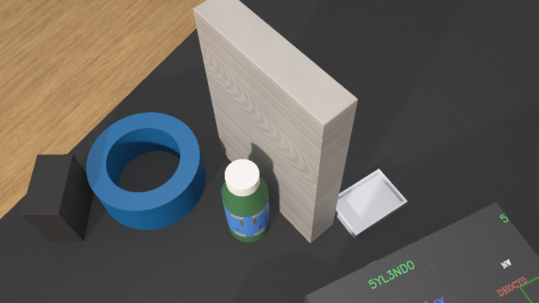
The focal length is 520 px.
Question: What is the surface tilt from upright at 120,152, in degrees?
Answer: 0

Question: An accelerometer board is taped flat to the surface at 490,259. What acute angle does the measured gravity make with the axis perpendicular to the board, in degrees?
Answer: 0

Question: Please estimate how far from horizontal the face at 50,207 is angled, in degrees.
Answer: 0

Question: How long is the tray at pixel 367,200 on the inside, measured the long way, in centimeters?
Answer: 6.3

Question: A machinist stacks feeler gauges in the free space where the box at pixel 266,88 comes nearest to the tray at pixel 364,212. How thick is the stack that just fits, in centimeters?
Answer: 0.9

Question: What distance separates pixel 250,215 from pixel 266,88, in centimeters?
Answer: 14.3

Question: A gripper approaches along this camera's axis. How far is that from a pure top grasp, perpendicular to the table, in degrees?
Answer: 31

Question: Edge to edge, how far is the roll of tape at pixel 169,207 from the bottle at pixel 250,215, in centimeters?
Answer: 3.9

